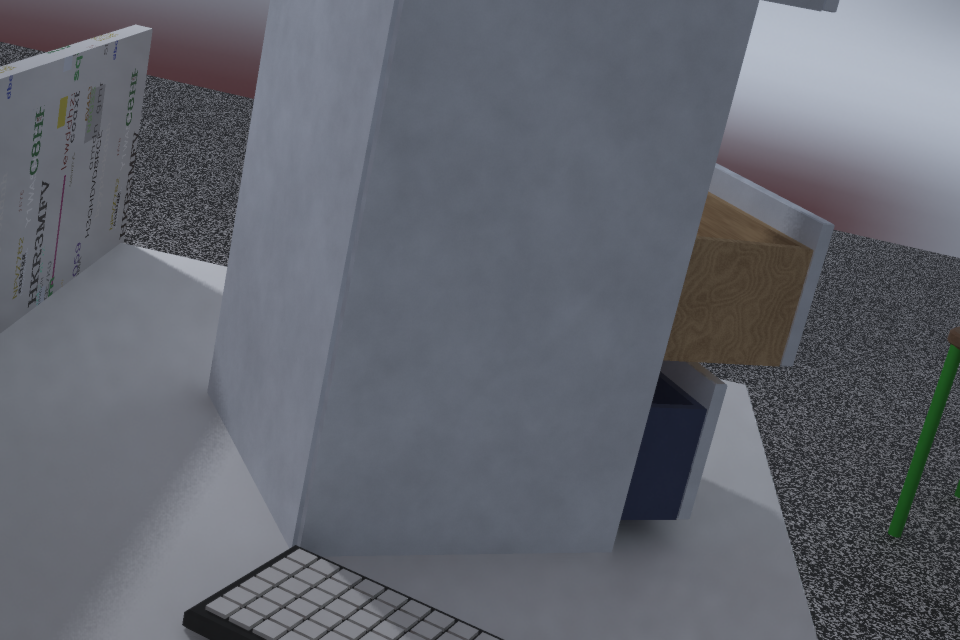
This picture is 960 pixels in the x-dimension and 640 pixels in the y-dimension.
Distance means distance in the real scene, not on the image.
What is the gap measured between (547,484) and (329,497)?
0.588 feet

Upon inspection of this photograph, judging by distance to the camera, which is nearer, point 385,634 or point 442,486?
point 385,634

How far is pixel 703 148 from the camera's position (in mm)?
1048

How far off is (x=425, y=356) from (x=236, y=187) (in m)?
3.606

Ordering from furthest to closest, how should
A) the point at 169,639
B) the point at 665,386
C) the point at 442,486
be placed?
1. the point at 665,386
2. the point at 442,486
3. the point at 169,639

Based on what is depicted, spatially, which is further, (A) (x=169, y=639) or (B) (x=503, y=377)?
(B) (x=503, y=377)

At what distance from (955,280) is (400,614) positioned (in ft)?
16.038

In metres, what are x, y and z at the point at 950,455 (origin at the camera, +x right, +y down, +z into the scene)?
(1.179, 0.339, 3.531)

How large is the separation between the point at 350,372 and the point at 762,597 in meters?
0.396

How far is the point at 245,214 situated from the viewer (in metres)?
1.214

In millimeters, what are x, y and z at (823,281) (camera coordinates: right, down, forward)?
(1216, -136, 4989)

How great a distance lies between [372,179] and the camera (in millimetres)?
955

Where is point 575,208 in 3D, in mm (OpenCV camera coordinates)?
(69, -81, 1025)

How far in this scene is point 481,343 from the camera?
1037 millimetres

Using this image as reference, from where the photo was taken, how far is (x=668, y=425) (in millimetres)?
1167

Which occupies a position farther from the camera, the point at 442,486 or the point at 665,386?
the point at 665,386

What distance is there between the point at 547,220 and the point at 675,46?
15.4 centimetres

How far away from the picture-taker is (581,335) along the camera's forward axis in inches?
42.07

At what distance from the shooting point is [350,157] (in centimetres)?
98.2

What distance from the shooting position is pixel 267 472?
3.655ft

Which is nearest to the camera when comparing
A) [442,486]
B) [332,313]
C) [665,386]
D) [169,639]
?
[169,639]

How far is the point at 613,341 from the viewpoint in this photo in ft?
3.550

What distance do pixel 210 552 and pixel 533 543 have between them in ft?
0.851
